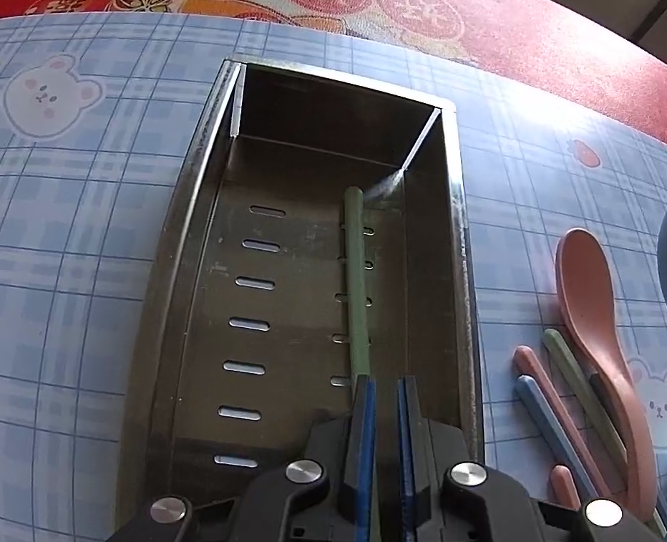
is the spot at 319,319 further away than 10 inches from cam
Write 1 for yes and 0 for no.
0
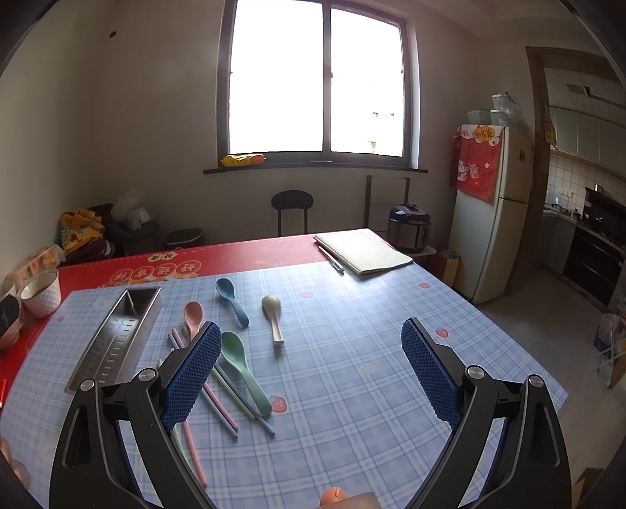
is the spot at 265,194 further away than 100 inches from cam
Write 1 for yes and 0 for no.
0
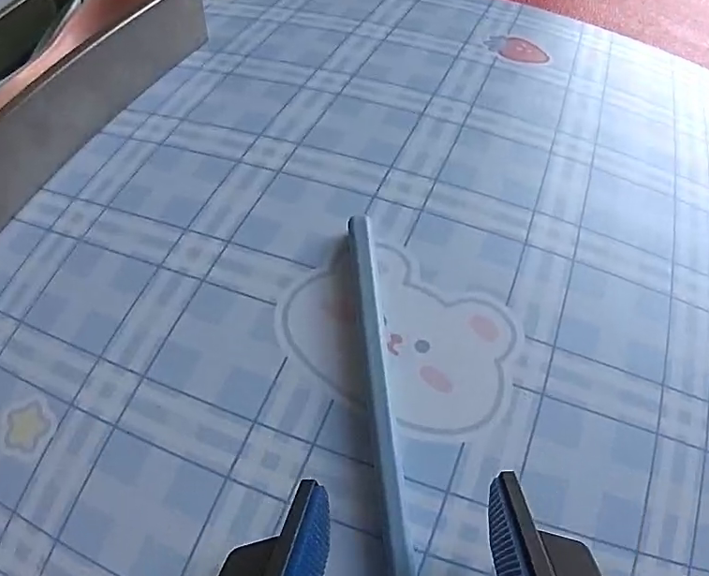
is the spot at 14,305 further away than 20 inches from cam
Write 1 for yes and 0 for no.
0
